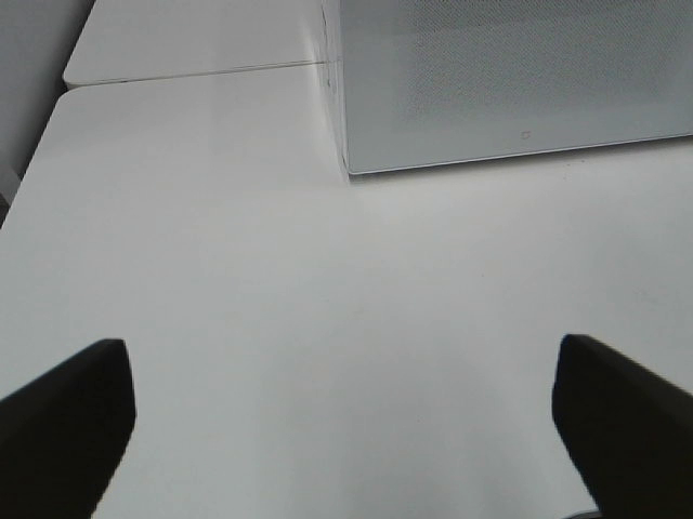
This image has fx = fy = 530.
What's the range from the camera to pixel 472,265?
45.4 centimeters
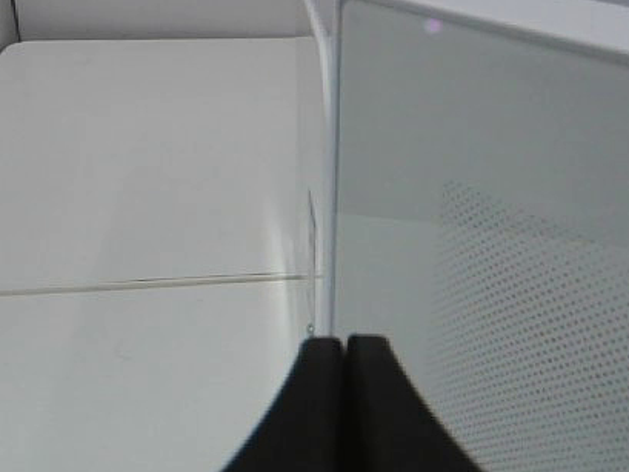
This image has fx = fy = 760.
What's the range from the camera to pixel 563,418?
18.3 centimeters
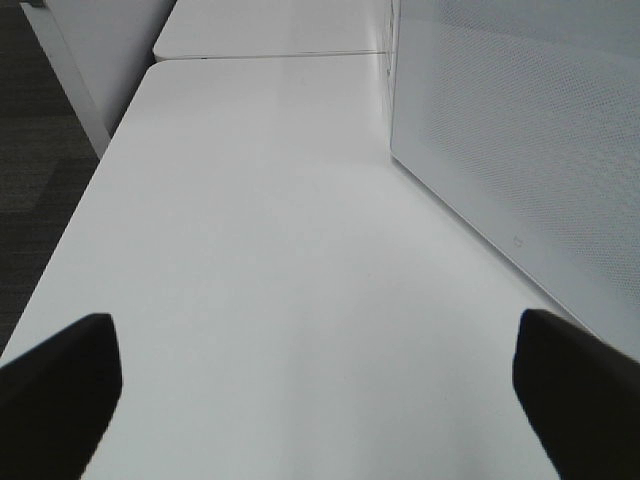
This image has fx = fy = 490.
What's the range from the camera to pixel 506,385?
37.4 centimeters
